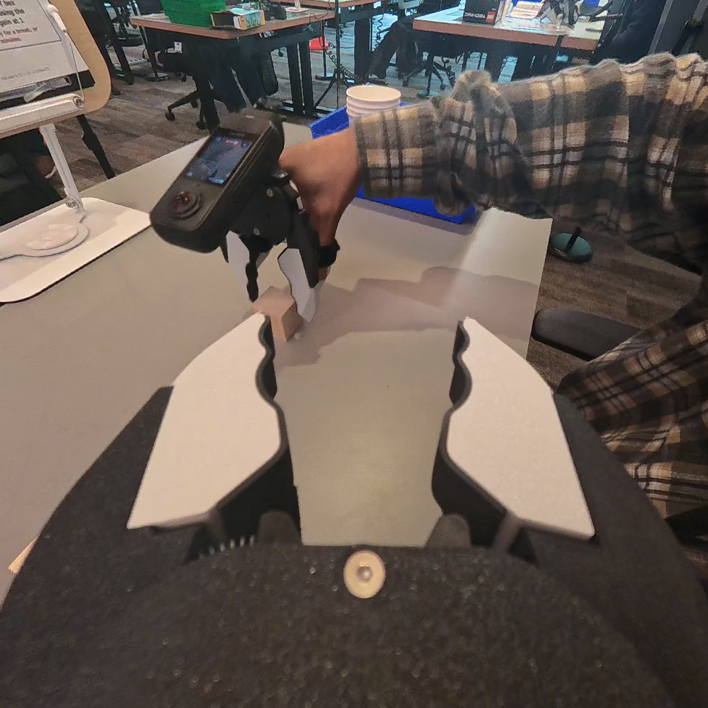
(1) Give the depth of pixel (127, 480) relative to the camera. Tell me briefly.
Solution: In this image, the depth of pixel (127, 480) is roughly 6.8 cm.
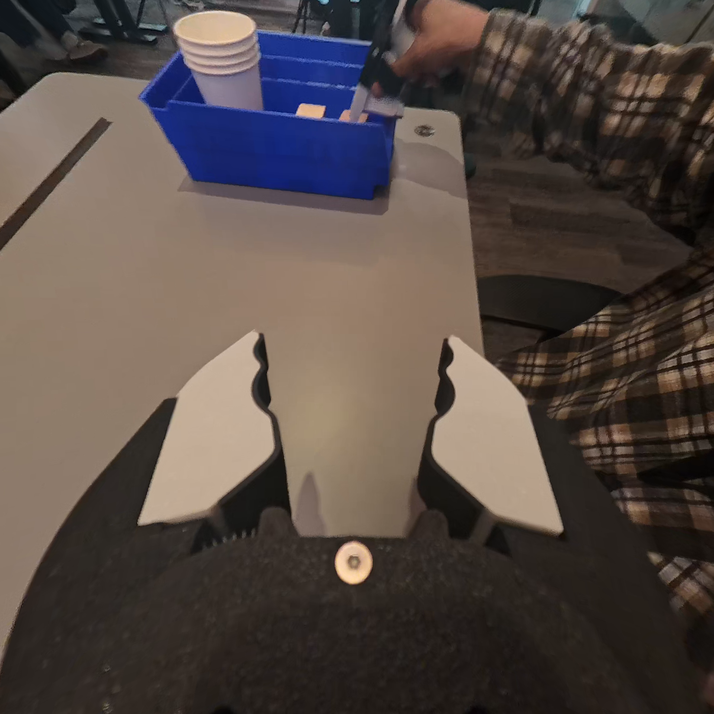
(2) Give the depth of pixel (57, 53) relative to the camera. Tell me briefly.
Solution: In this image, the depth of pixel (57, 53) is roughly 199.3 cm.
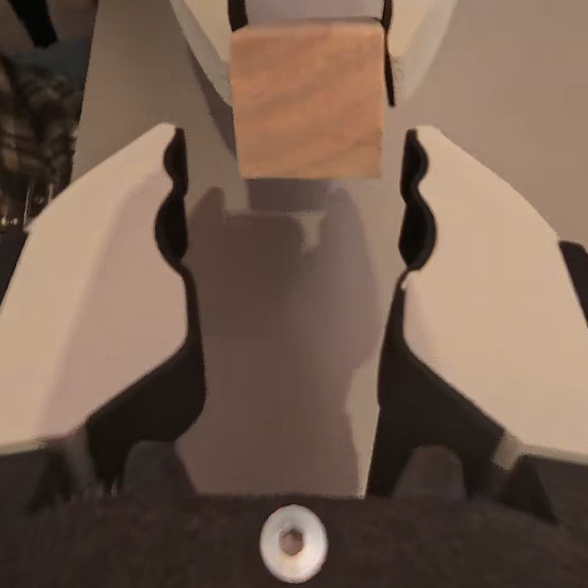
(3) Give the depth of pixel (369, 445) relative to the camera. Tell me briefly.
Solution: In this image, the depth of pixel (369, 445) is roughly 27.0 cm.
